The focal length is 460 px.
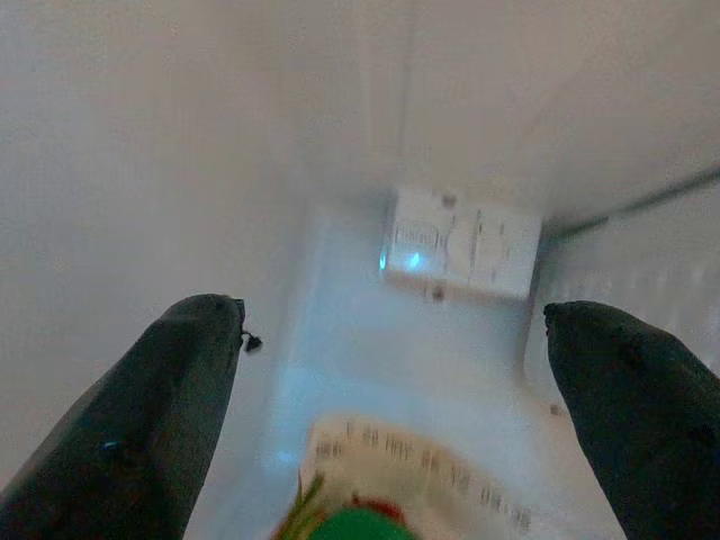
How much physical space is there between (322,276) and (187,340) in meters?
0.238

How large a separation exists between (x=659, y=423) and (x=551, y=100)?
118mm

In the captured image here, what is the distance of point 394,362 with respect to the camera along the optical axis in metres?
0.307

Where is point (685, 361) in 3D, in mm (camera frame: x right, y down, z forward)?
(51, 15, 70)

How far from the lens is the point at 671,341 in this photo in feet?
0.246

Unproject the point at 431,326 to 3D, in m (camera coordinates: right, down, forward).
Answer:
(0.049, 0.042, 0.306)

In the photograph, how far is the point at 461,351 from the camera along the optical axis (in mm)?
305

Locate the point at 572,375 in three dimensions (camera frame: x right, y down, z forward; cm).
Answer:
(4.3, 2.2, 9.1)

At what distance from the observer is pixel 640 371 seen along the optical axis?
7.2 centimetres

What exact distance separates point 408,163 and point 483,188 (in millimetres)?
44

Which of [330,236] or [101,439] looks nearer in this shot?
[101,439]

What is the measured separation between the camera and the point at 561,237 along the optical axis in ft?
0.917

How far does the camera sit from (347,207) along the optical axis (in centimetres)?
31.1

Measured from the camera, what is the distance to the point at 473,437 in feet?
0.980

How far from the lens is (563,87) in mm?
143

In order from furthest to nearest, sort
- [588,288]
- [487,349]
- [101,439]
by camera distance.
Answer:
[487,349], [588,288], [101,439]

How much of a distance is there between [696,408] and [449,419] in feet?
0.829

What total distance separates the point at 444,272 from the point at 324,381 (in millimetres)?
112

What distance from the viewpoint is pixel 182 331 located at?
0.250 feet

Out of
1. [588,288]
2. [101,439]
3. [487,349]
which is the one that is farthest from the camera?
[487,349]

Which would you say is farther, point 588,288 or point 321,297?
point 321,297

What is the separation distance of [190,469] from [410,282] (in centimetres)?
24.1

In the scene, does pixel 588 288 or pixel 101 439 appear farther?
pixel 588 288
